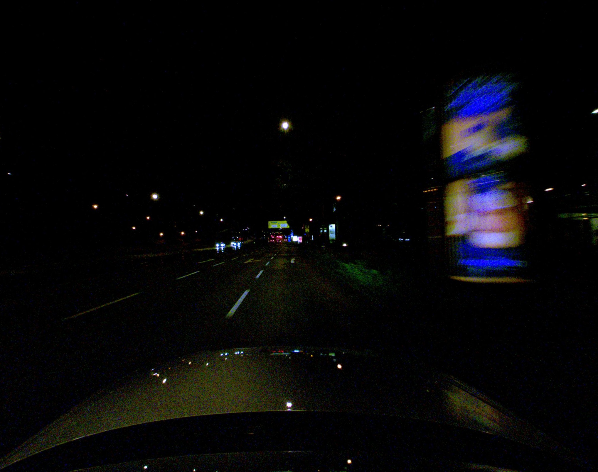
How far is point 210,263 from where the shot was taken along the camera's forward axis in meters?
19.4

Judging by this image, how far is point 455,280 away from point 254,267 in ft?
39.9

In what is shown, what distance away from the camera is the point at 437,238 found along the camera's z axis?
545 cm

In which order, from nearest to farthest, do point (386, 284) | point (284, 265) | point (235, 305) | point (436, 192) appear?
point (436, 192), point (235, 305), point (386, 284), point (284, 265)

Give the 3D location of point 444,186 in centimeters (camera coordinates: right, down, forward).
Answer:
(254, -87, 521)

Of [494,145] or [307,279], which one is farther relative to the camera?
[307,279]

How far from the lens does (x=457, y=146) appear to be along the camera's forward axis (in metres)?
5.10

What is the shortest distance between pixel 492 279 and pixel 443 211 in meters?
1.34

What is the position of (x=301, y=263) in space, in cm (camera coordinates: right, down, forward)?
(17, 181, 1882)

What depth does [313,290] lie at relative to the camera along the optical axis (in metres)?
8.73

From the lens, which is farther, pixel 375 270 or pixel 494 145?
pixel 375 270

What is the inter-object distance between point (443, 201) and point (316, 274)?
7908 mm

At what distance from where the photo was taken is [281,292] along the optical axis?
331 inches

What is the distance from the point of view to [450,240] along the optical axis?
16.9 feet

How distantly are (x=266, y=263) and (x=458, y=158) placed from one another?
14636mm

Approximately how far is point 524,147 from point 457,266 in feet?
7.35

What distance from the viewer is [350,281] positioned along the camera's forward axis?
968 cm

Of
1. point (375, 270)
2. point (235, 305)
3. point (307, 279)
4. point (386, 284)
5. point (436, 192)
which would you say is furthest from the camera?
point (307, 279)

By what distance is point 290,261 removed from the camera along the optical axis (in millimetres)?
20399

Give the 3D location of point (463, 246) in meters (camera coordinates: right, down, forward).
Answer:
(2.77, 0.17, 5.04)

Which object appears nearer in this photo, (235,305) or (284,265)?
(235,305)

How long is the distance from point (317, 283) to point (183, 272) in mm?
7184

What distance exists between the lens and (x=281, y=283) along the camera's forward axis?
10.2 m
